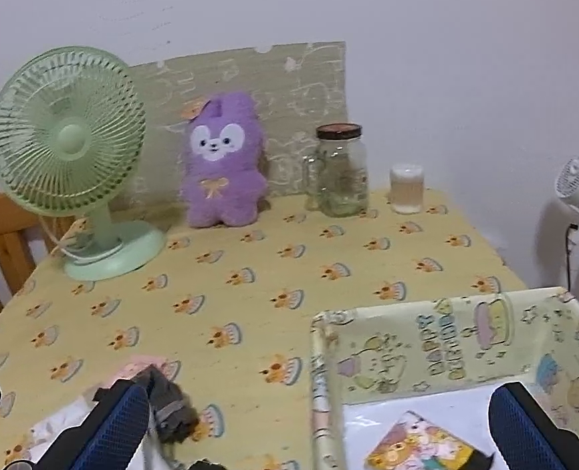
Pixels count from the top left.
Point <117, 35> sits sixty-four centimetres from the camera.
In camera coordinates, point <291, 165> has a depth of seventy-five centimetres.
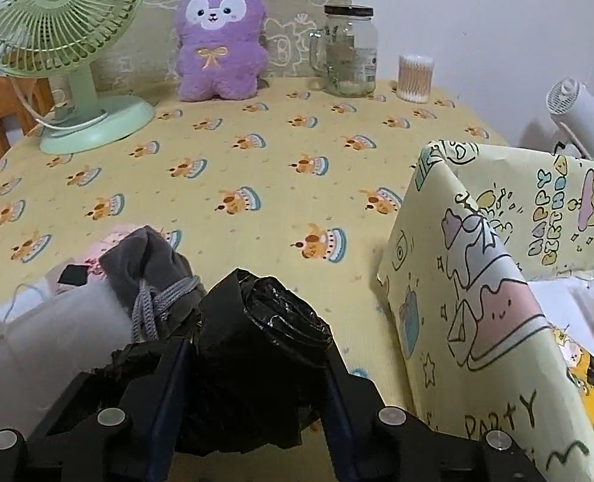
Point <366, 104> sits fifty centimetres from the camera.
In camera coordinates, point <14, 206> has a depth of twenty-nine centimetres.
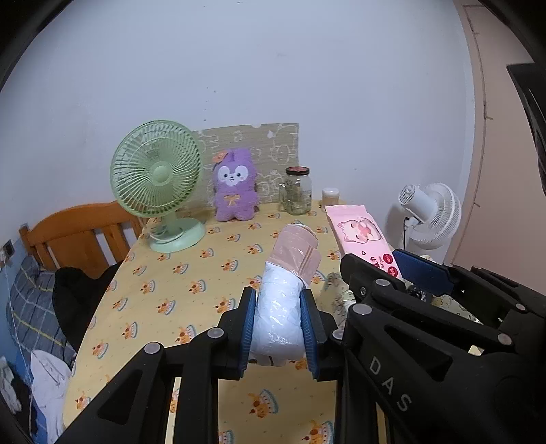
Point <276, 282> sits eleven centimetres from the camera.
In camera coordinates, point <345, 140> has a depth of sixty-eight centimetres.
